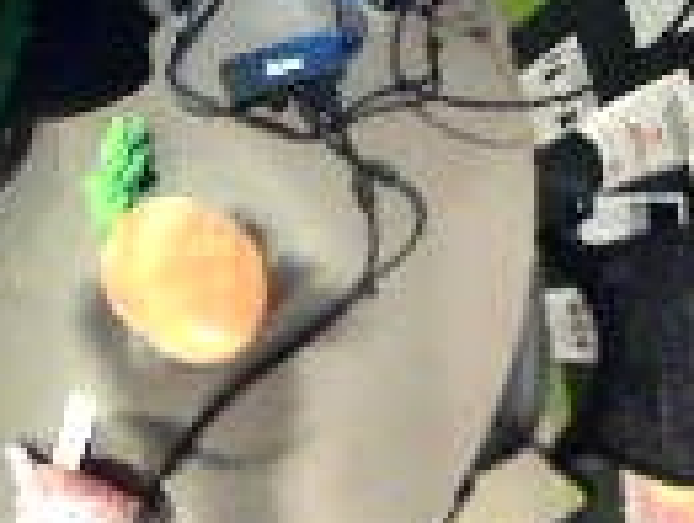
### How do point column 419, row 210 and point column 104, row 189 compare, which is closer to the camera?
Point column 104, row 189.

### From point column 419, row 210, how far is point column 445, row 162?
5.1 centimeters.

### What's the z-distance of point column 467, row 413 from the camera?
33.6 centimeters.

### What's nearer the camera in this picture, point column 120, row 104 or point column 477, row 146?
Point column 120, row 104.

